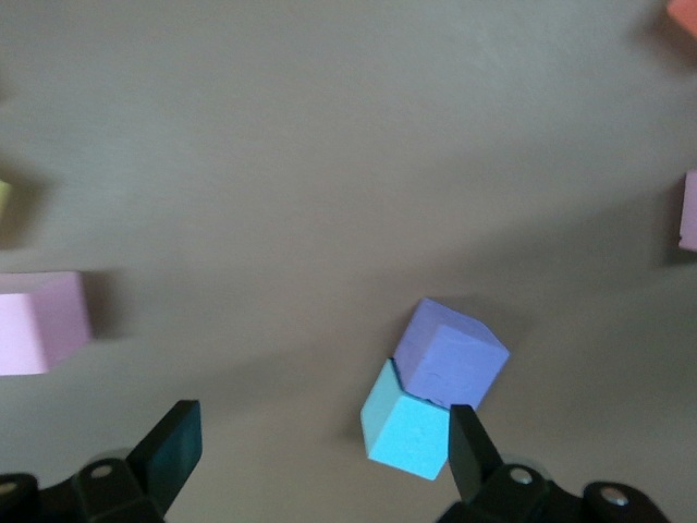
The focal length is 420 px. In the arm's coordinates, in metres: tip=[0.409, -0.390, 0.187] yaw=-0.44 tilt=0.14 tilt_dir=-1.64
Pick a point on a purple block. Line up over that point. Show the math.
Purple block: at (449, 359)
Where the gripper would land: (327, 291)
Gap right in the picture ≈ 0.088 m
Gap up in the picture ≈ -0.038 m
Picture right, in the arm's axes = (cos(yaw), sin(yaw)) = (cos(-0.44), sin(-0.44)) = (0.905, -0.426)
Picture up, in the arm's axes = (-sin(yaw), cos(yaw)) = (0.426, 0.905)
Move = gap right × picture right + gap up × picture up = 0.088 × (0.905, -0.426) + (-0.038) × (0.426, 0.905) = (0.063, -0.072) m
New position = tip + move = (0.409, -0.390) + (0.063, -0.072) = (0.472, -0.462) m
Distance to move = √(0.063² + (-0.072)²) = 0.096 m
Lined up before moving (within 0.02 m)? 0.096 ≥ 0.02, so no
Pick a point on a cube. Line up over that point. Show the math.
Cube: at (45, 324)
Where the gripper would land: (327, 291)
Gap right in the picture ≈ -0.196 m
Gap up in the picture ≈ -0.002 m
Picture right, in the arm's axes = (cos(yaw), sin(yaw)) = (cos(-0.44), sin(-0.44)) = (0.905, -0.426)
Picture up, in the arm's axes = (-sin(yaw), cos(yaw)) = (0.426, 0.905)
Move = gap right × picture right + gap up × picture up = -0.196 × (0.905, -0.426) + (-0.002) × (0.426, 0.905) = (-0.178, 0.082) m
New position = tip + move = (0.409, -0.390) + (-0.178, 0.082) = (0.231, -0.308) m
Distance to move = √((-0.178)² + 0.082²) = 0.196 m
Lined up before moving (within 0.02 m)? 0.196 ≥ 0.02, so no
